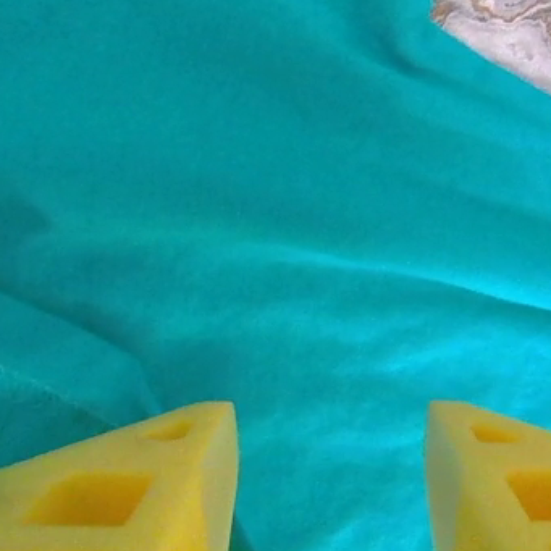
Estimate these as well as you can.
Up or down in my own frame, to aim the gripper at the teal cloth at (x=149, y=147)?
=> Up.
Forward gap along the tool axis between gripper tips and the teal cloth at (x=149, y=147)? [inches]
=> 1.6 inches.
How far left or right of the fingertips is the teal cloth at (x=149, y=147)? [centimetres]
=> Left by 3.3 centimetres.
